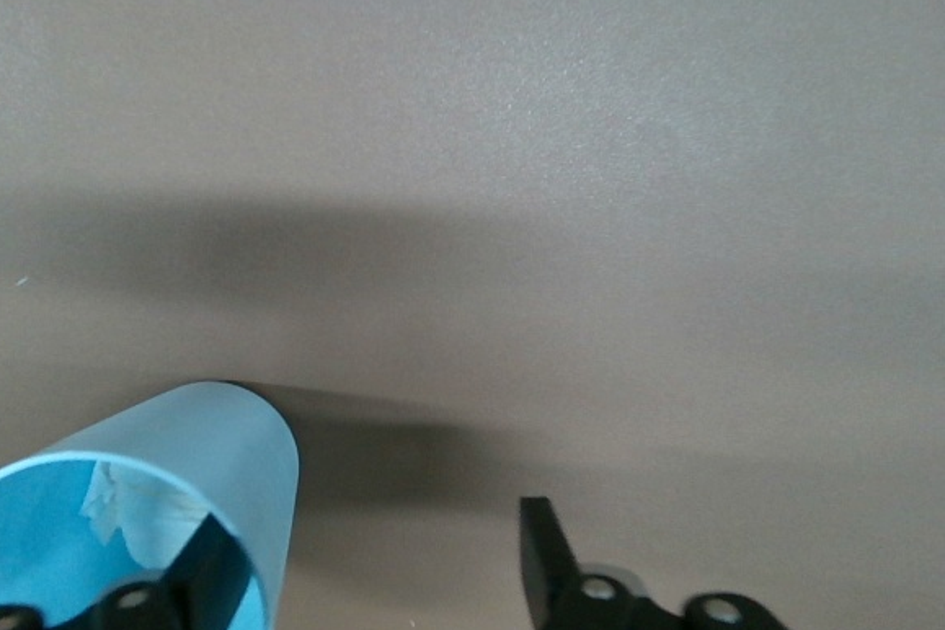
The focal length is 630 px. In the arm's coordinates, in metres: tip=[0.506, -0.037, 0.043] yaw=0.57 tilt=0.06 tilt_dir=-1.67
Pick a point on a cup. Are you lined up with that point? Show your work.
Cup: pixel (178, 465)
Spot straight below the gripper: (398, 442)
Error right in the picture ~ -0.046 m
Error up in the picture ~ 0.023 m, ignoring height (the point only appears below the landing spot because of the viewpoint)
Picture right, in the arm's axes = (cos(yaw), sin(yaw)) = (cos(0.57), sin(0.57)) = (0.842, 0.540)
Picture up, in the arm's axes = (-sin(yaw), cos(yaw)) = (-0.540, 0.842)
Move = error right * picture right + error up * picture up = -0.046 * (0.842, 0.540) + 0.023 * (-0.540, 0.842) = (-0.051, -0.005) m
New position = tip + move = (0.506, -0.037) + (-0.051, -0.005) = (0.455, -0.042) m
Length of the move = sqrt((-0.051)**2 + (-0.005)**2) = 0.051 m
Lined up (within 0.02 m)? 0.051 >= 0.02, so no
